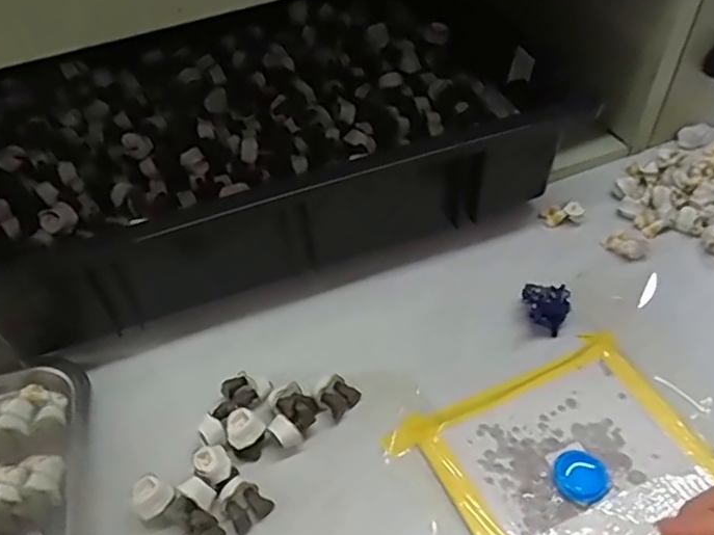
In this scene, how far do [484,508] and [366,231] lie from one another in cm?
22.3

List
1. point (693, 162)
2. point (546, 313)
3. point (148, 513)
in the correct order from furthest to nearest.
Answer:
1. point (693, 162)
2. point (546, 313)
3. point (148, 513)

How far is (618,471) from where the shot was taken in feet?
1.191

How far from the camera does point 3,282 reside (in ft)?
1.350

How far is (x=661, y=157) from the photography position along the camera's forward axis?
1.748ft

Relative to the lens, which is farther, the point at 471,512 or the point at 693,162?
the point at 693,162

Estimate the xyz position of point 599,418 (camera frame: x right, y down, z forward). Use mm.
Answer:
(150, 93, 387)

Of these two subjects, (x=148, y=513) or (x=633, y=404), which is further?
(x=633, y=404)

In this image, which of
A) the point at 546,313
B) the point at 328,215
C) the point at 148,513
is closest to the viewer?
the point at 148,513

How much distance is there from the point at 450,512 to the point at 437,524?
0.010 metres

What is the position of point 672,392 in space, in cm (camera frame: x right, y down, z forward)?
(20.1, 7.9, 39.9)

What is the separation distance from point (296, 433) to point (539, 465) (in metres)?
0.144

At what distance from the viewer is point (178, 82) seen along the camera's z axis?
546mm

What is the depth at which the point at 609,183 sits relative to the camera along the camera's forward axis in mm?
516

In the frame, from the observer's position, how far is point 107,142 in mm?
511

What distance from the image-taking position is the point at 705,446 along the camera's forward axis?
0.377m

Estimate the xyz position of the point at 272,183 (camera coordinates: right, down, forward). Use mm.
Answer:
(-65, -65, 483)

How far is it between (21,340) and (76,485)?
0.384ft

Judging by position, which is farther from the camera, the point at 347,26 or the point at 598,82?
the point at 347,26

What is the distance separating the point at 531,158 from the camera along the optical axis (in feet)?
1.607

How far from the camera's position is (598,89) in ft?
1.766

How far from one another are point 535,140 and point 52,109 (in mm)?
396

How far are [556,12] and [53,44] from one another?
37.9 centimetres
